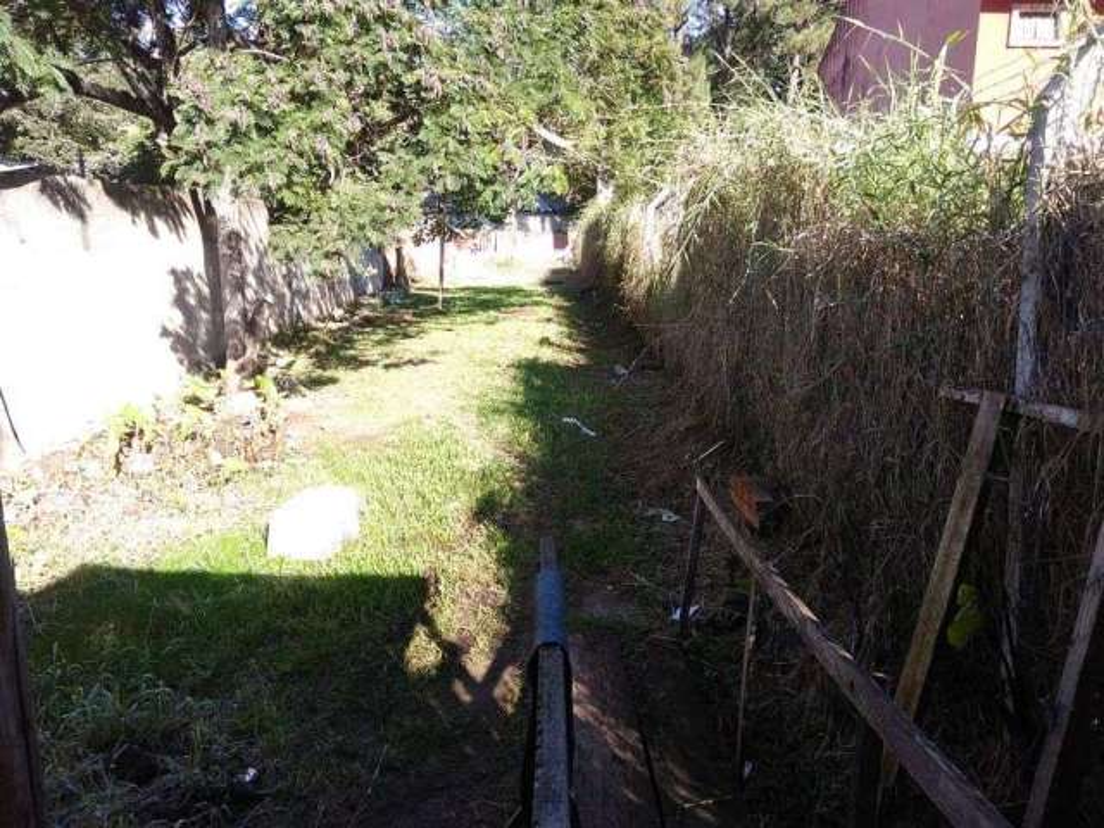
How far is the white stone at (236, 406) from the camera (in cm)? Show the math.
Edge pixels: (218, 408), (260, 405)
True size ≈ 35.5 cm
Size in the image = √((260 - 218)² + (408 - 405)²) = 42 px
Focal length ≈ 770 px
Distance from the camera = focal length × true size / size in the image = 770 × 35.5 / 42 = 650.8 cm
